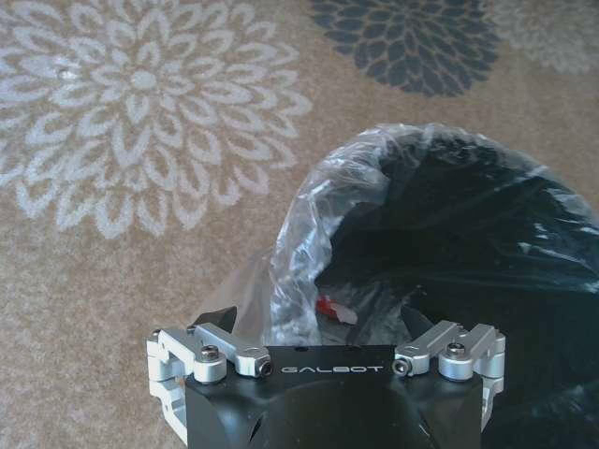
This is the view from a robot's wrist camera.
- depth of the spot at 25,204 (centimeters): 40.0
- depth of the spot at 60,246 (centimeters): 39.3
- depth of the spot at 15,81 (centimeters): 44.6
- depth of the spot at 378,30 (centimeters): 63.1
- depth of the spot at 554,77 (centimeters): 69.9
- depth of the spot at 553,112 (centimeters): 66.3
